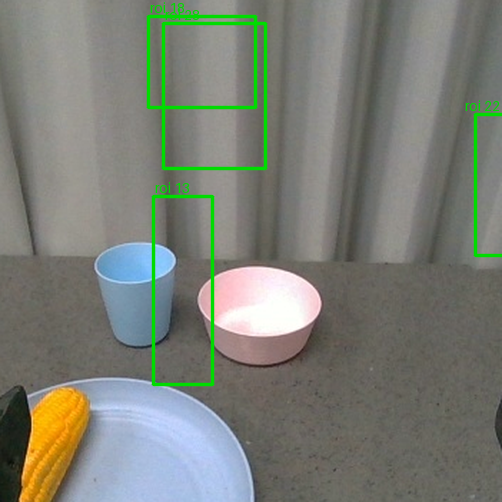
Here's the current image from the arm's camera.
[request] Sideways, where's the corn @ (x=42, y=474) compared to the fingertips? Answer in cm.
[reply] 11.9 to the left
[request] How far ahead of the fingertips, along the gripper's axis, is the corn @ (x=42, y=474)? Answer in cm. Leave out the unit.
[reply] 18.9
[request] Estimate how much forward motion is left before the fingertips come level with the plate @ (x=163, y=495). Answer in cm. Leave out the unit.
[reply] 19.9
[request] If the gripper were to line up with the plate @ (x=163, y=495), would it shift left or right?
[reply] left
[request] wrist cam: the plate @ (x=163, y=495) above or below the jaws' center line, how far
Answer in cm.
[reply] 27.5 down
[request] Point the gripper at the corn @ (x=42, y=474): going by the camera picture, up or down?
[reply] down
